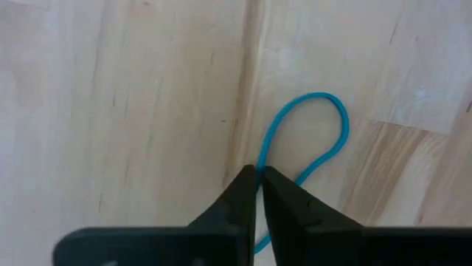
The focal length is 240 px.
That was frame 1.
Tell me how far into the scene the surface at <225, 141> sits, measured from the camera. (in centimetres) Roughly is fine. 8 centimeters or so.
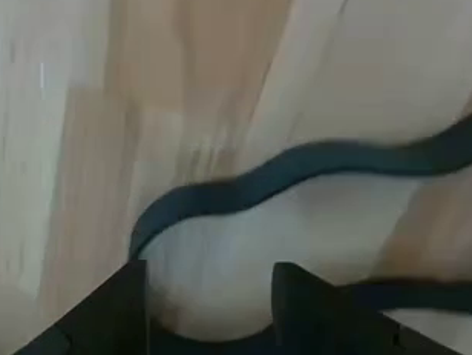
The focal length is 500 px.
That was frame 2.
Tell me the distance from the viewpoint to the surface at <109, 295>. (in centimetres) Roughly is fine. About 8 centimeters from the camera.
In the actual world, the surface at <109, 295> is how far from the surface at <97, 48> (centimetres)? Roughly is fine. Roughly 6 centimeters.
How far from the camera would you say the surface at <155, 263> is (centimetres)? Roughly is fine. The camera is 14 centimeters from the surface at <155, 263>.
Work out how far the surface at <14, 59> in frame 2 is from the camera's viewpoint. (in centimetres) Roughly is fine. About 11 centimeters.
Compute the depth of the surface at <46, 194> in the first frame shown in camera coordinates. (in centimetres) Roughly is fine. Close to 8 centimeters.
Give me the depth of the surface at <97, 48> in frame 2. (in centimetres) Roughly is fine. The depth is 11 centimeters.
